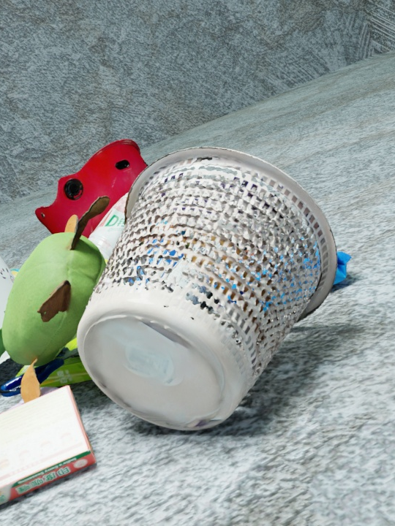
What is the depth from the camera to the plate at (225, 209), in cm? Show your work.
Edges: (172, 208), (283, 214)
Actual size parallel to the image plane ≈ 17.4 cm
Size in the image = √((283 − 172)² + (214 − 208)²) = 111 px
Focal length ≈ 670 px
Depth = focal length × actual size ÷ size in the image = 670 × 17.4 ÷ 111 = 105.0 cm
